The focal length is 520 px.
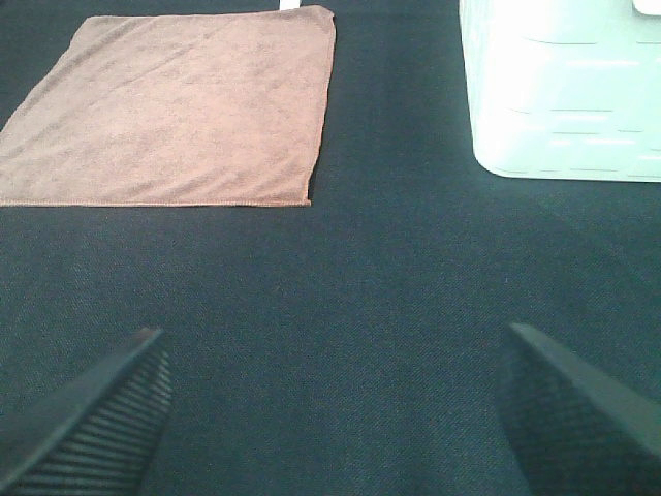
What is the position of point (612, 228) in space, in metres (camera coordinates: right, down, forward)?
(0.235, -0.001, 0.435)

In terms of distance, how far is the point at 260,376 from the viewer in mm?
367

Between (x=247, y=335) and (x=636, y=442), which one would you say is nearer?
(x=636, y=442)

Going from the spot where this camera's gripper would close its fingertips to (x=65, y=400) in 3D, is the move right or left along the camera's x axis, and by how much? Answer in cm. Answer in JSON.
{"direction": "left", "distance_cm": 4.4}

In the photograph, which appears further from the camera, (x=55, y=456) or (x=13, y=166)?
(x=13, y=166)

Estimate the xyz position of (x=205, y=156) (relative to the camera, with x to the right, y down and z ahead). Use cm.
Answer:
(-12.5, -7.3, 51.5)

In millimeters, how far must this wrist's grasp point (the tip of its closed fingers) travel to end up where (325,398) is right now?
249

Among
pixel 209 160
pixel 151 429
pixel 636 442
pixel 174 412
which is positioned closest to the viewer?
pixel 636 442

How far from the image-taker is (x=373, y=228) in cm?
44.8

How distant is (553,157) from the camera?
1.474 ft

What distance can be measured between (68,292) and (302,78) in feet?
1.10

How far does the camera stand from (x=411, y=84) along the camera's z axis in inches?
22.69

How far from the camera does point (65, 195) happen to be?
0.49 metres

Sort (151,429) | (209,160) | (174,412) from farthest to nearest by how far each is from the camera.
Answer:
(209,160), (174,412), (151,429)

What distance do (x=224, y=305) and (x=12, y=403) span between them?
6.18 inches

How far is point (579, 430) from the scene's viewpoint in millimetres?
86

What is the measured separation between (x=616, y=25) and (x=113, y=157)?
44.5 centimetres

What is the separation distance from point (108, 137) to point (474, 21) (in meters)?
0.39

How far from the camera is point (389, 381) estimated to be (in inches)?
14.18

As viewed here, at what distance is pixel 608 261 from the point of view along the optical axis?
1.359 ft

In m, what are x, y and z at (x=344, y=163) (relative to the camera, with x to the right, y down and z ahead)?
(0.013, -0.065, 0.502)

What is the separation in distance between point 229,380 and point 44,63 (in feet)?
1.61

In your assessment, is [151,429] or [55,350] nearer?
[151,429]

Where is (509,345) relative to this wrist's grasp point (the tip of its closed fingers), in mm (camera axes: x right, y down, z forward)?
(39, -6, -8)

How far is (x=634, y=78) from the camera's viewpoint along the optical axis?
0.38 metres

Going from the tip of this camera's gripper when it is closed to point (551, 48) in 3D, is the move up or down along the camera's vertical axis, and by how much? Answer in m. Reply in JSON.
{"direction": "up", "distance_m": 0.160}

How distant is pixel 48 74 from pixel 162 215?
0.28 m
